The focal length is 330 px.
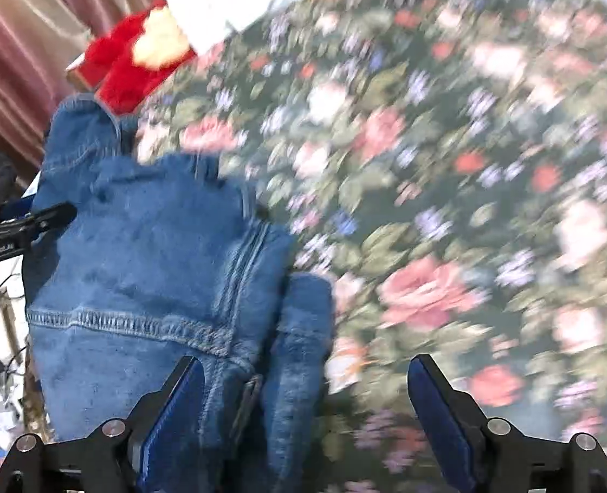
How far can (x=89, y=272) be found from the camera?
0.685 ft

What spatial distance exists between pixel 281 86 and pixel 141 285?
0.842ft

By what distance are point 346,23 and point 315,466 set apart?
42.8 centimetres

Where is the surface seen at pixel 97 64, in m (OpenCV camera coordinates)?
(-0.365, -0.333, 0.444)

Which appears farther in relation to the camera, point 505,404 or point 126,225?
point 126,225

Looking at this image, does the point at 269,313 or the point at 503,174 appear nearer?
the point at 269,313

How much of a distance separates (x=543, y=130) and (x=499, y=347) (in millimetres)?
174

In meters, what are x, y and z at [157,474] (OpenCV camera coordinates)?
(-0.038, 0.057, 0.064)

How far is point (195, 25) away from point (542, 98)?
0.508 meters

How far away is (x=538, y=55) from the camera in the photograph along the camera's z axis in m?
0.214

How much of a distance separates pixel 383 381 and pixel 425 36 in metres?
0.327

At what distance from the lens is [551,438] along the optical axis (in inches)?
4.78

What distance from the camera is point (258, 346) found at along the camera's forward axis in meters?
0.162

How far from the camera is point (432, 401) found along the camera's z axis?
3.39 inches

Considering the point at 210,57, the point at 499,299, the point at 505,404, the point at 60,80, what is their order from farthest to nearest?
the point at 60,80 → the point at 210,57 → the point at 499,299 → the point at 505,404

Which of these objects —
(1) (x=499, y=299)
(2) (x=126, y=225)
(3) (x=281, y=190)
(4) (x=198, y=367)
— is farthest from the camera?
(3) (x=281, y=190)

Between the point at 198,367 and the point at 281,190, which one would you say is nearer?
the point at 198,367

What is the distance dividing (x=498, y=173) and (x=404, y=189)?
8.0 centimetres

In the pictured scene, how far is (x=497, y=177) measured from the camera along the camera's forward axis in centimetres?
22.0

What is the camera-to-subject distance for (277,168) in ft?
1.035

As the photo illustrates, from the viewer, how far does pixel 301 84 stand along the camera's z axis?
328 millimetres

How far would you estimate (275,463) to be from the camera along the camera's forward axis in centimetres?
14.4

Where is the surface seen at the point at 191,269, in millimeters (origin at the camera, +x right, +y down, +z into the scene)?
(-62, 12, 176)
